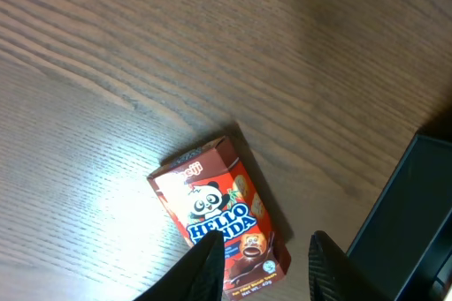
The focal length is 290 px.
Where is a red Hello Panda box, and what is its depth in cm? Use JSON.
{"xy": [203, 185], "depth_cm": 23.8}
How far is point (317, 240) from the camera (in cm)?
8.5
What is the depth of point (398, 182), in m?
0.29
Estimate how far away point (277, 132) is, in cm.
27.9
